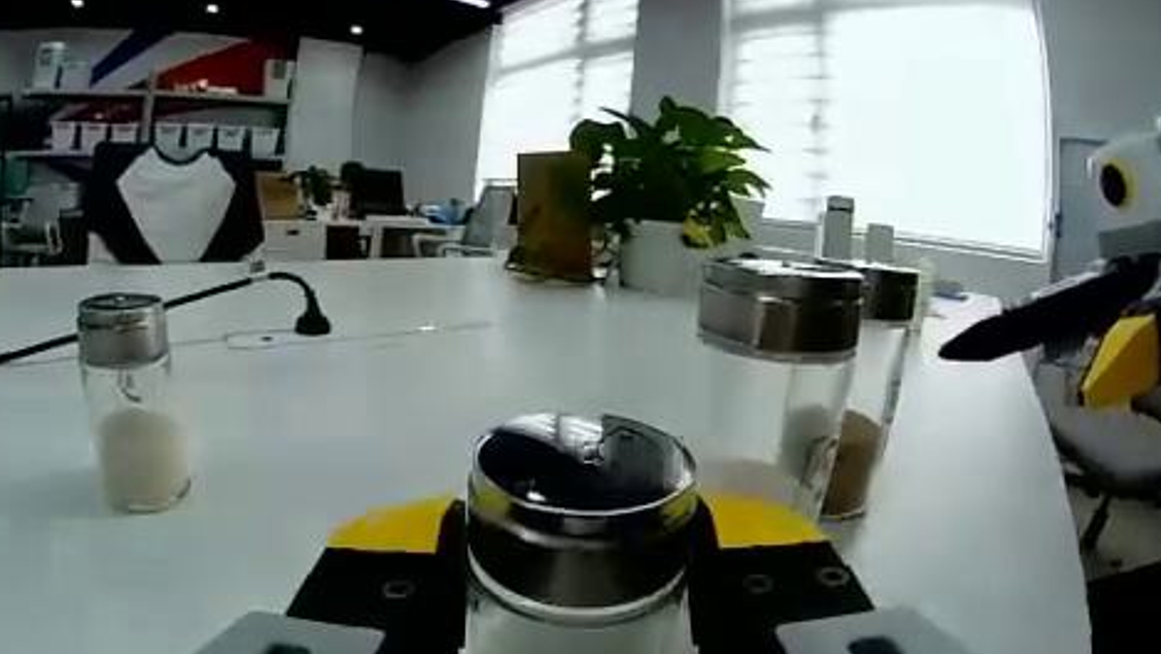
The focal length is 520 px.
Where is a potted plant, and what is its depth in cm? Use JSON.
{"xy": [672, 172], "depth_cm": 90.4}
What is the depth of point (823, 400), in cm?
13.8
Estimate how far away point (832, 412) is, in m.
0.141
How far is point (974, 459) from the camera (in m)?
0.255
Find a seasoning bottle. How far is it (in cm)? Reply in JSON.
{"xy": [578, 499], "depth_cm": 8.2}
